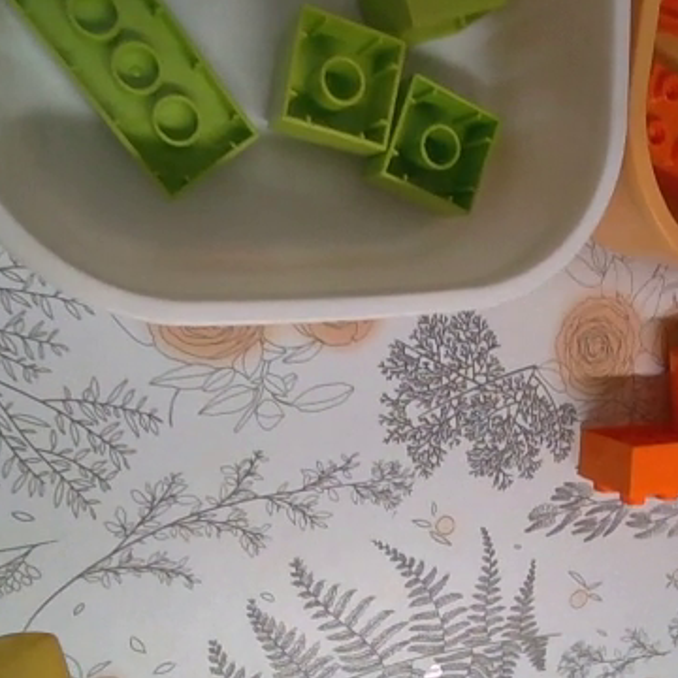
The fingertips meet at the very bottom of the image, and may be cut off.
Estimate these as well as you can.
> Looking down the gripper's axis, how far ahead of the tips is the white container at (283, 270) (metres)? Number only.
0.149
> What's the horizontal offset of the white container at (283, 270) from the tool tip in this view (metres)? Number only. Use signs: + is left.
+0.044
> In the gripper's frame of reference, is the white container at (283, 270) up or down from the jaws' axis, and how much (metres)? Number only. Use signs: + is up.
+0.008
